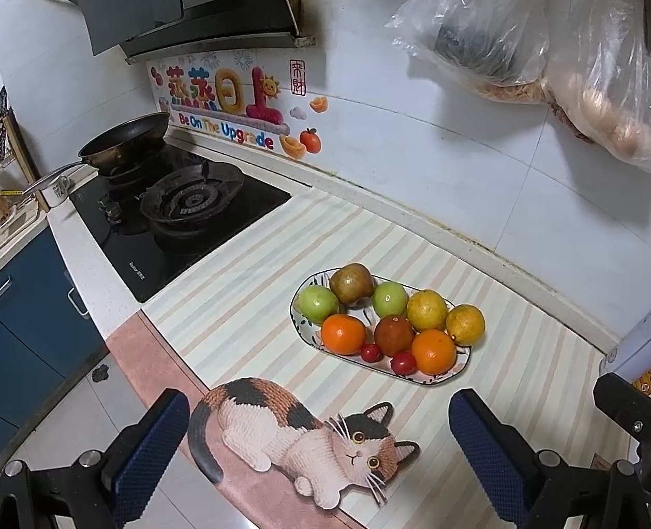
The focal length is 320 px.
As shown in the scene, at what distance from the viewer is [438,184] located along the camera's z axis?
542 mm

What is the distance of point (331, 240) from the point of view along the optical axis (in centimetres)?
61.5

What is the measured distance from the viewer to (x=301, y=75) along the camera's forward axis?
0.58 meters

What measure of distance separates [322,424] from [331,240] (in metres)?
0.35

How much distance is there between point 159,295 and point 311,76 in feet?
1.70

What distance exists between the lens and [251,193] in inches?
28.74

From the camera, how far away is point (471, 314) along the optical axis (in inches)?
15.68

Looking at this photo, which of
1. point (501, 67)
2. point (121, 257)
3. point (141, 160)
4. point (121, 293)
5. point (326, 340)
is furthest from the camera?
point (141, 160)

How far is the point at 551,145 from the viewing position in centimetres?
35.5

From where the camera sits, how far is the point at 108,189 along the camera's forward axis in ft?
2.65

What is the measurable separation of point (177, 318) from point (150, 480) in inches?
18.23

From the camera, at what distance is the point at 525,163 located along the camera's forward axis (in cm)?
40.3

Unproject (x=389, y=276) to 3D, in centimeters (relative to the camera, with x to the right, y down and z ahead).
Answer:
(11.3, 2.0, 55.2)

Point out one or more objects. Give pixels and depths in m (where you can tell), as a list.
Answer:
- black gas hob (181, 221)
- oval patterned plate (450, 376): 0.388 m
- striped cat-print mat (264, 278): 0.549 m

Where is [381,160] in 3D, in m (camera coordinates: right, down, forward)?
(0.110, -0.205, 0.594)

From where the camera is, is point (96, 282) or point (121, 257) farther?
point (121, 257)

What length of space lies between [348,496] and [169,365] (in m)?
0.32

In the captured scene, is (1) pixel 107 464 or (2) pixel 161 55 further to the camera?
(2) pixel 161 55
